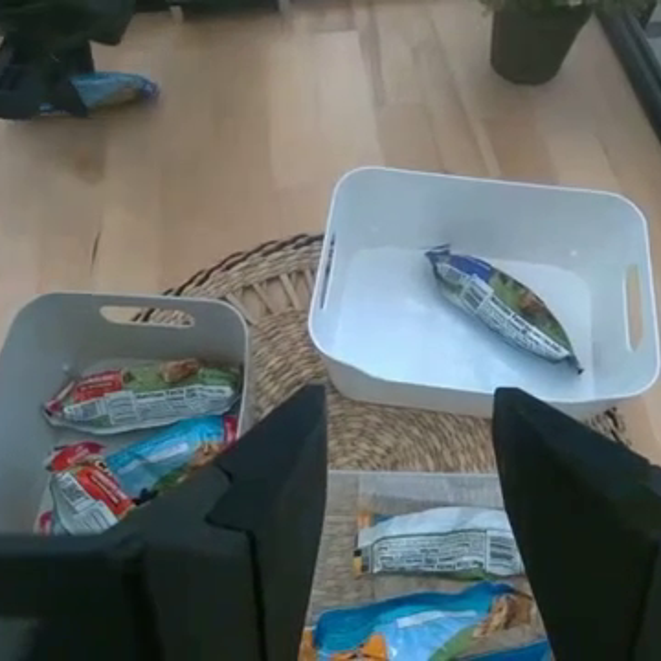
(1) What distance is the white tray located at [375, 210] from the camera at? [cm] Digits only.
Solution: 41.9
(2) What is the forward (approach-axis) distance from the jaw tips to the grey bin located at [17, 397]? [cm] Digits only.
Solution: 21.3
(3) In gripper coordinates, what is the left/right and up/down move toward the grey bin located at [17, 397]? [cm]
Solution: left: 20.8, down: 10.2
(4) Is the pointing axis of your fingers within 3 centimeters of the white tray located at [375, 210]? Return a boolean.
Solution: true
